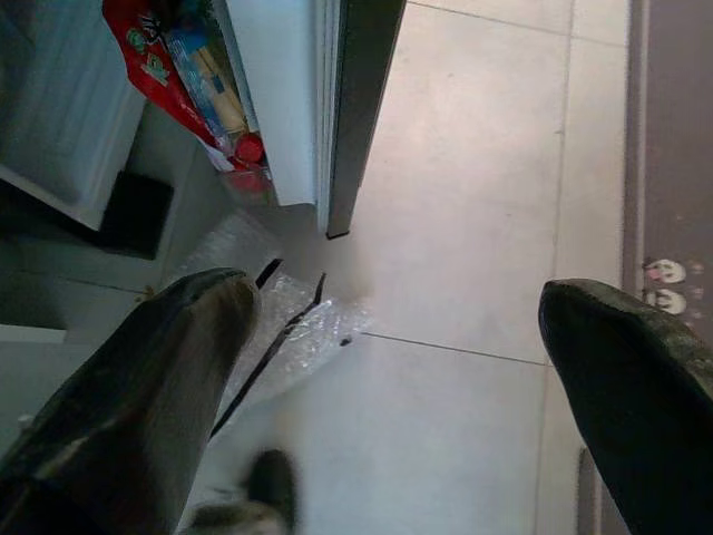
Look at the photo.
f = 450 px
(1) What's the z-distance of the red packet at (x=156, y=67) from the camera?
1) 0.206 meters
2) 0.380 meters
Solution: 2
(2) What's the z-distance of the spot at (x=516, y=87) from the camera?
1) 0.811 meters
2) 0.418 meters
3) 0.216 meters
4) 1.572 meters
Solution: 1
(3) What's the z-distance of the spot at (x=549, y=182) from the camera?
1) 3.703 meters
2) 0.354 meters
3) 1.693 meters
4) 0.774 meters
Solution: 4
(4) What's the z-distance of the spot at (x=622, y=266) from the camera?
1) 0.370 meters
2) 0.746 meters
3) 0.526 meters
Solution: 2
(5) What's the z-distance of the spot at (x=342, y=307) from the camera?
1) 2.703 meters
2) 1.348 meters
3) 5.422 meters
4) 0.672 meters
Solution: 4
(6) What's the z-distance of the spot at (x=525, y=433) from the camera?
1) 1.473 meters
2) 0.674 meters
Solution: 2
